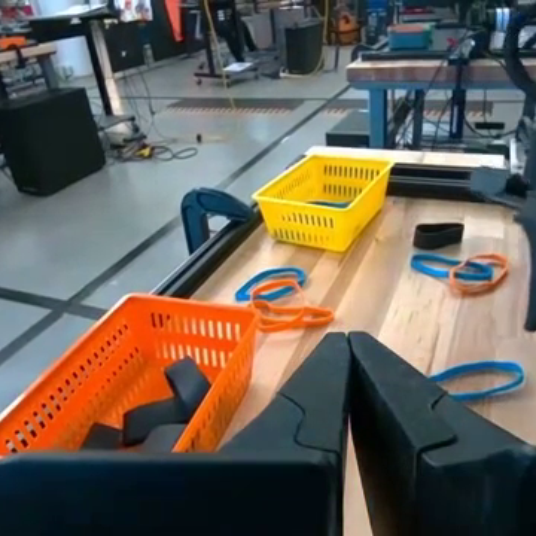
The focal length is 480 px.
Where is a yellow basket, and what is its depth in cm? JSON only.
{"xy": [328, 179], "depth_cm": 62.7}
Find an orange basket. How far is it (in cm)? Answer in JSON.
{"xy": [157, 329], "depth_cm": 36.8}
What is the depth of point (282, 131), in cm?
398.4
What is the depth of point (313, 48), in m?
5.616
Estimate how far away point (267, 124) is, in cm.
422.9
